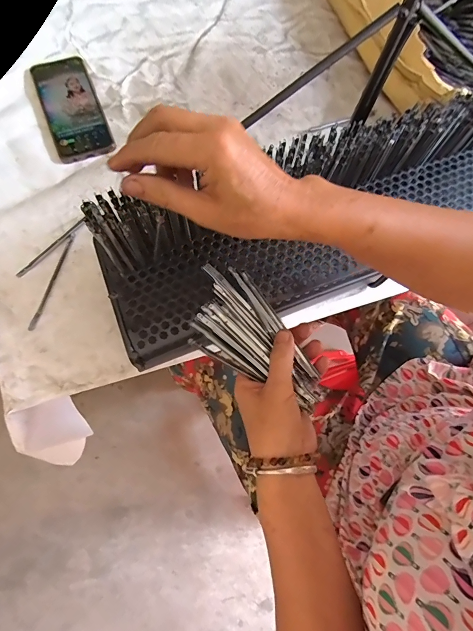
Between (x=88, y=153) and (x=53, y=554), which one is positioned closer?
(x=88, y=153)

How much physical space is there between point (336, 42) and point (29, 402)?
27.60 inches

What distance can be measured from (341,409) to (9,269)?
1.503 ft

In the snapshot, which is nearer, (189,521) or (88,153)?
(88,153)

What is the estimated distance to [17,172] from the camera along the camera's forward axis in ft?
1.50

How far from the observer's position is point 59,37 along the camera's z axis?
51.4 centimetres

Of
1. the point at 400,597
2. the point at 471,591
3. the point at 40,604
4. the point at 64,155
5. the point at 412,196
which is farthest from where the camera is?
the point at 40,604

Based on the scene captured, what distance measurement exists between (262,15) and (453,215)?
1.741ft

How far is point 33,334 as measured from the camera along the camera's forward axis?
39.6 cm

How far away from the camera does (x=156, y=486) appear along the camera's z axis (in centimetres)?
90.8

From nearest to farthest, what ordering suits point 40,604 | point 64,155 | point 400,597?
point 400,597 < point 64,155 < point 40,604

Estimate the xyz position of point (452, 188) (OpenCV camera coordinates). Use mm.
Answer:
(256, -150, 405)

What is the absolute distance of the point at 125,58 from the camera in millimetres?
519

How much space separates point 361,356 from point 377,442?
15.8 cm

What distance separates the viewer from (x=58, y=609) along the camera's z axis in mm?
819

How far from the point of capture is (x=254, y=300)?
337 mm

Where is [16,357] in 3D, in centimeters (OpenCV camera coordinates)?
(-24.9, 4.8, 38.8)

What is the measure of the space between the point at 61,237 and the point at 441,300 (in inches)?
16.93

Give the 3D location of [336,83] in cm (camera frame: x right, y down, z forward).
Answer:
(15.7, -36.1, 53.5)

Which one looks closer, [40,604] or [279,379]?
[279,379]

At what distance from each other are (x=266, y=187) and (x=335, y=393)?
1.179 feet

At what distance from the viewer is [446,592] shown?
195 millimetres

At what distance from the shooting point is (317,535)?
10.50 inches
